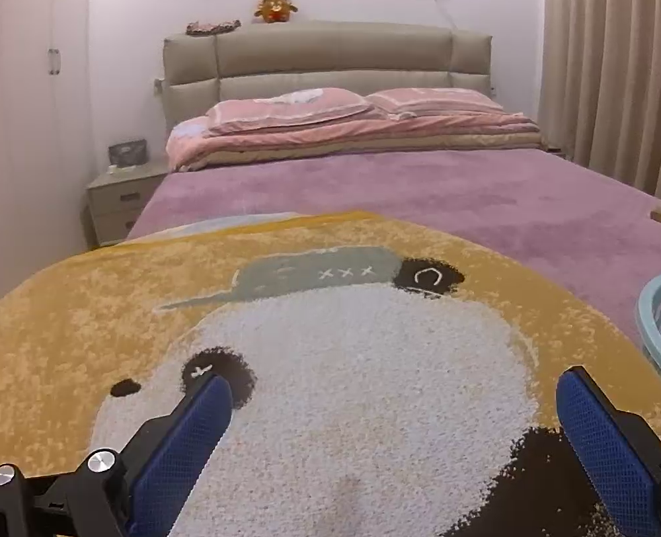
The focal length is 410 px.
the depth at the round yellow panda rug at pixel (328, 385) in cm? 22.2
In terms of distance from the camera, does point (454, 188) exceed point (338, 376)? Yes.
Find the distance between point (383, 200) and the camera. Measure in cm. 107.2
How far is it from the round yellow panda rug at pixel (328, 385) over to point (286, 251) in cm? 16.3
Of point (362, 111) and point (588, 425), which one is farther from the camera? point (362, 111)
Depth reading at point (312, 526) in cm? 14.8
